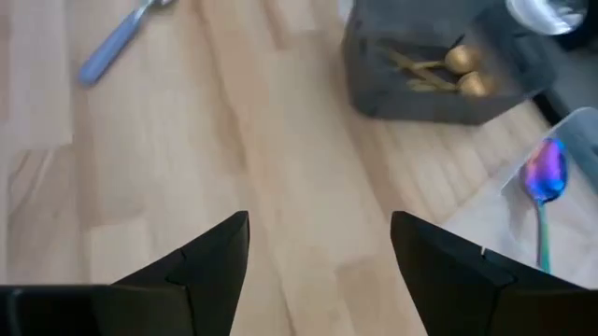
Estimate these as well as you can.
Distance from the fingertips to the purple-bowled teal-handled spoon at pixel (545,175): 31 cm.
